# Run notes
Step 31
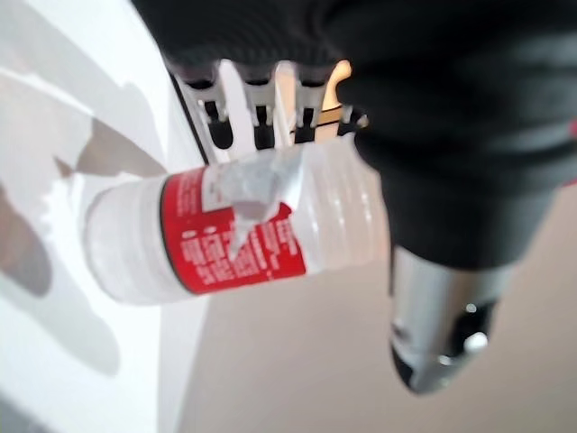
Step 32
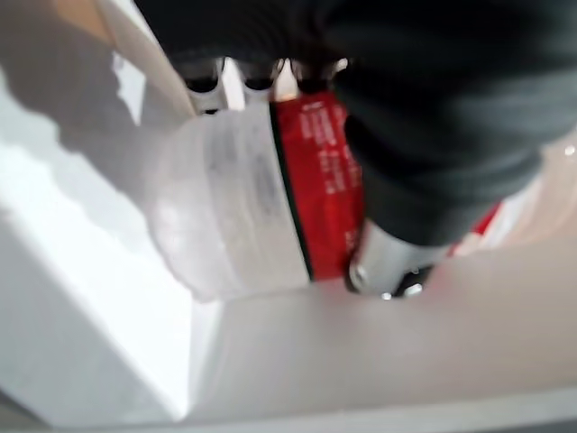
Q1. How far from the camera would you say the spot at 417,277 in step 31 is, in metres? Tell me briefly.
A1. Looks like 0.063 m.

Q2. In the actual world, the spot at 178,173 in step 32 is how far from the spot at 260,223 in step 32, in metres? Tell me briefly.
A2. Around 0.029 m, point to point.

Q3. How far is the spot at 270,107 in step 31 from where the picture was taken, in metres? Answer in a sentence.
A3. It's roughly 0.159 m from the lens.

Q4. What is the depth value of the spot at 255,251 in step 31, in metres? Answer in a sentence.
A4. I'd say 0.093 m.

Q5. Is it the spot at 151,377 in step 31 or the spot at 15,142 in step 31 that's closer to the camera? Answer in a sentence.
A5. The spot at 15,142 in step 31 is the nearer one.

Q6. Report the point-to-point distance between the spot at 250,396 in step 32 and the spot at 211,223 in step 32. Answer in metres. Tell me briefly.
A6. About 0.049 m.

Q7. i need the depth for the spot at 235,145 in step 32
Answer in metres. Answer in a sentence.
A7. I'd say 0.080 m.

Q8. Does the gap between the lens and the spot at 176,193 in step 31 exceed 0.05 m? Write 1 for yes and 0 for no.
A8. 1

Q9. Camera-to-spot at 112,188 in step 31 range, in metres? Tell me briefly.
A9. Roughly 0.105 m.

